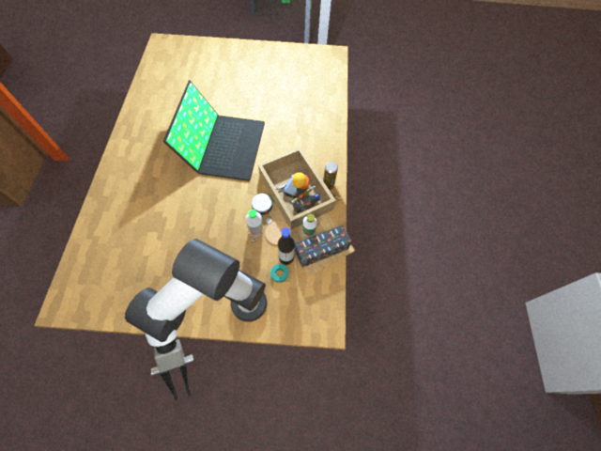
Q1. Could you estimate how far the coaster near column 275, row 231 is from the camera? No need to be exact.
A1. 5 ft

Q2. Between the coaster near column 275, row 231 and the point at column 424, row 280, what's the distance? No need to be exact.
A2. 4 ft

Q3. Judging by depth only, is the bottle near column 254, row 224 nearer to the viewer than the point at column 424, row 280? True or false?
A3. True

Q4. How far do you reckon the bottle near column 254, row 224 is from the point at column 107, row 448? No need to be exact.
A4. 5 ft

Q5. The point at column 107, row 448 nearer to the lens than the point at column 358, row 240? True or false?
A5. True

